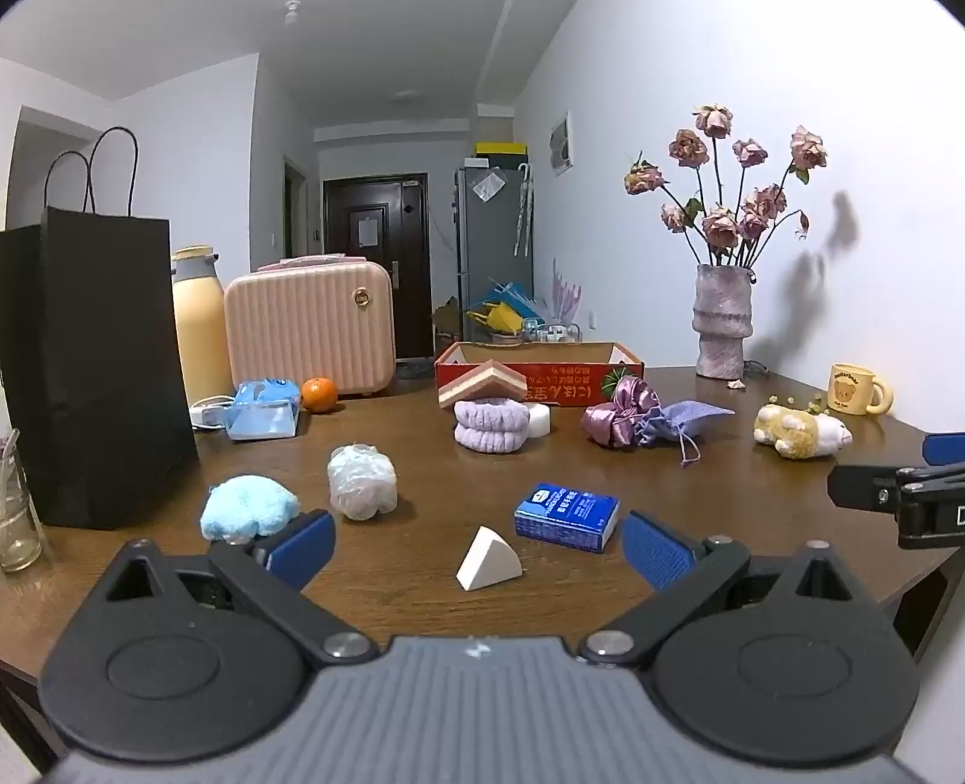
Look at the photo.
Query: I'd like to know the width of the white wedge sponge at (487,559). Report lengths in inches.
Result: That'd be about 1.5 in.
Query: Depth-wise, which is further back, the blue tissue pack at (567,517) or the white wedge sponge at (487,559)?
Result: It's the blue tissue pack.
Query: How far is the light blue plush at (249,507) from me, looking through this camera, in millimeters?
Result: Roughly 347 mm from the viewpoint.
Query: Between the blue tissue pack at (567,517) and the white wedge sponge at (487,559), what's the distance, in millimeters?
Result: Just about 79 mm.
